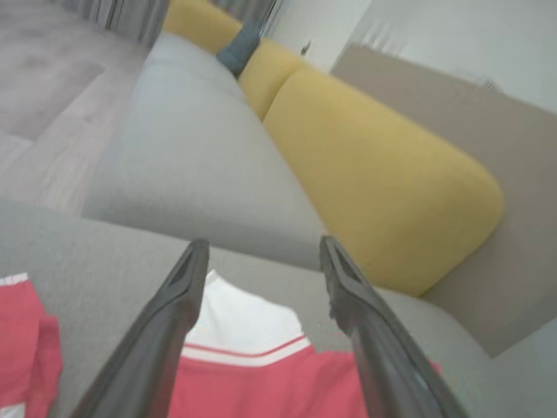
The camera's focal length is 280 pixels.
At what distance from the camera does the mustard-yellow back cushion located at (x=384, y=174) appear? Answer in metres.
0.753 metres
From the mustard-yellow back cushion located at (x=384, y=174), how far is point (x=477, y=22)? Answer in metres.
1.152 metres
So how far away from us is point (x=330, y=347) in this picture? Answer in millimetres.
366 millimetres
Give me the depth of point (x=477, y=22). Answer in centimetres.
133.1 centimetres
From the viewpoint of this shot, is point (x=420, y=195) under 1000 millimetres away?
Yes
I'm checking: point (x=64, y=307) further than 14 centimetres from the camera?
Yes
